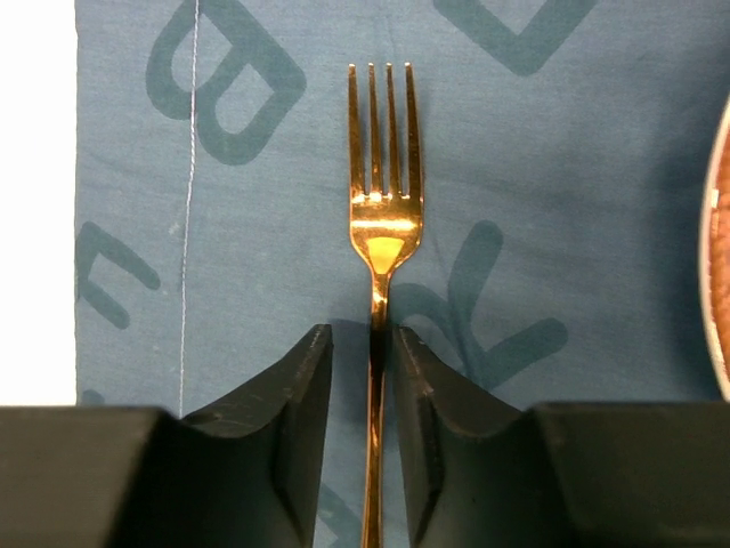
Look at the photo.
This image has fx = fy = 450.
depth reading for the copper fork (mm):
141
